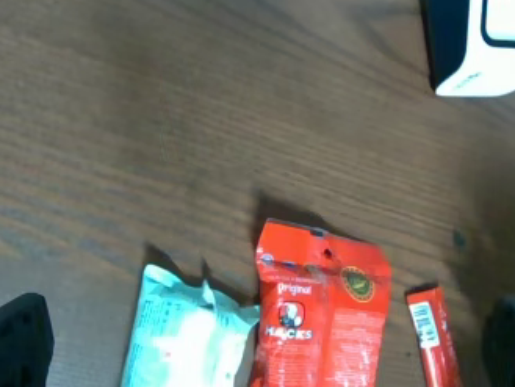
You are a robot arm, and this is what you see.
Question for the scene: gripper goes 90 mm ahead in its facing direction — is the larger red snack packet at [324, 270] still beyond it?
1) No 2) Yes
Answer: 2) Yes
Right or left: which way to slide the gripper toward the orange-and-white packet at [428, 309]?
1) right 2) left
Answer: 1) right
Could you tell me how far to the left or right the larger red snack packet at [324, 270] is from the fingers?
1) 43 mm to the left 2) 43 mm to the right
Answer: 2) 43 mm to the right
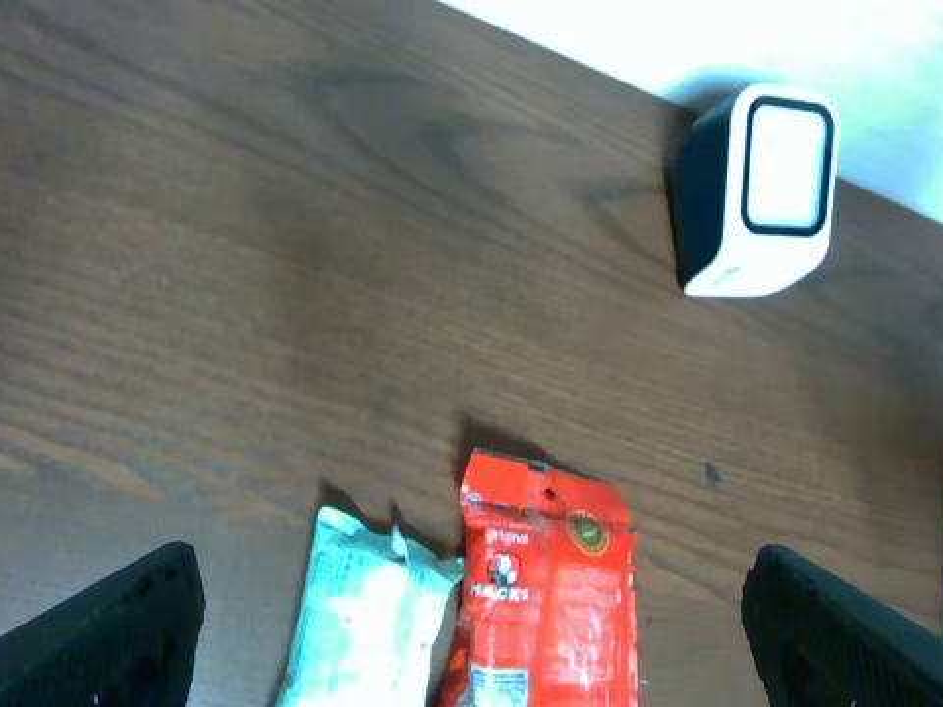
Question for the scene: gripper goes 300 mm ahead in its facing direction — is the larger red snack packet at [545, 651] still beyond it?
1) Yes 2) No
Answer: 2) No
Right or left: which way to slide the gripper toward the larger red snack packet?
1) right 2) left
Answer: 1) right
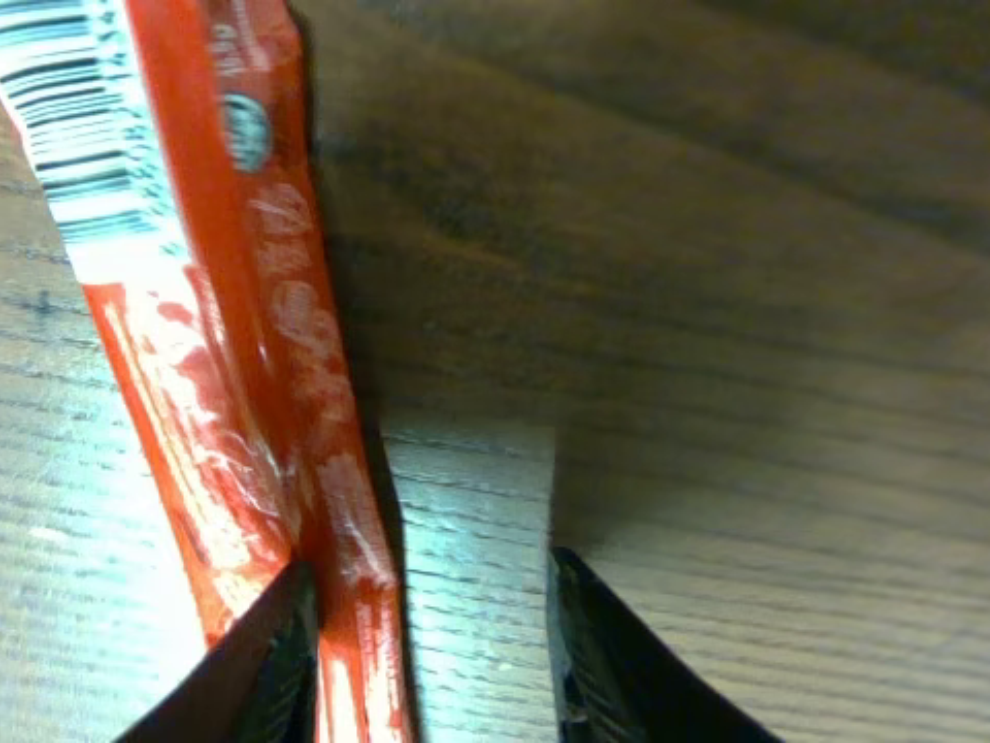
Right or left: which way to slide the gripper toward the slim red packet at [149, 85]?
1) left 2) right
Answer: 1) left
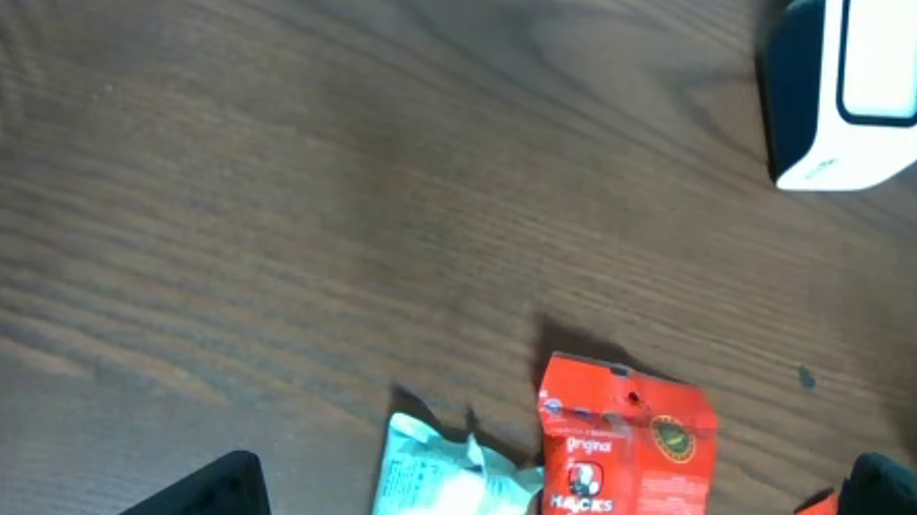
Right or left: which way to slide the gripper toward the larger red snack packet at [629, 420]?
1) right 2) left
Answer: 1) right
